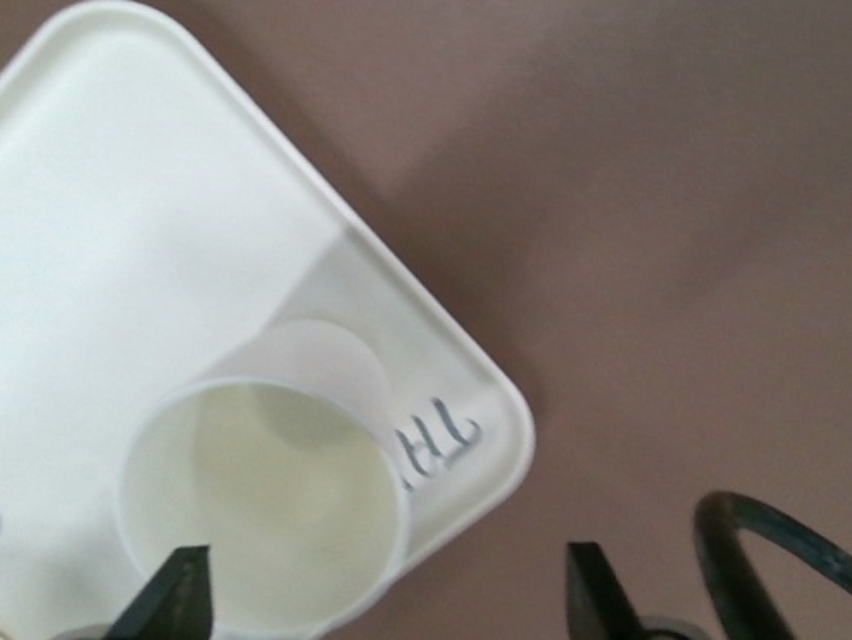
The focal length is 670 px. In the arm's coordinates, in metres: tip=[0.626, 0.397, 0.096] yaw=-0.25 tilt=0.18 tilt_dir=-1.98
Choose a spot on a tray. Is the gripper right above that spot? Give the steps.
Tray: pixel (85, 211)
Going straight down, the gripper lands at: (392, 522)
Gap right in the picture ≈ -0.112 m
Gap up in the picture ≈ 0.074 m
Picture right, in the arm's axes = (cos(yaw), sin(yaw)) = (cos(-0.25), sin(-0.25)) = (0.969, -0.247)
Picture up, in the arm's axes = (-sin(yaw), cos(yaw)) = (0.247, 0.969)
Move = gap right × picture right + gap up × picture up = -0.112 × (0.969, -0.247) + 0.074 × (0.247, 0.969) = (-0.090, 0.099) m
Target = tip + move = (0.626, 0.397) + (-0.090, 0.099) = (0.536, 0.496) m
Distance to move = √((-0.090)² + 0.099²) = 0.134 m
Lined up (within 0.02 m)? 0.134 ≥ 0.02, so no
